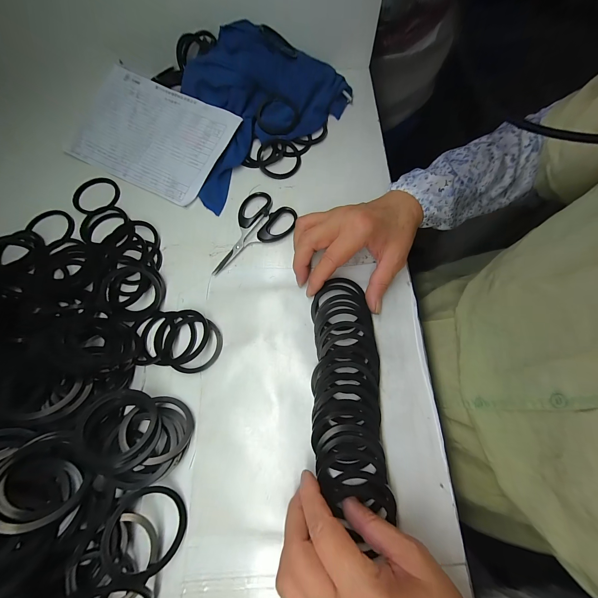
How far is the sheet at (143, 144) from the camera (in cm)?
35.7
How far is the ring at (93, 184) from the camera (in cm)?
33.9
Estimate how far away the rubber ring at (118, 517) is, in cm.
20.7
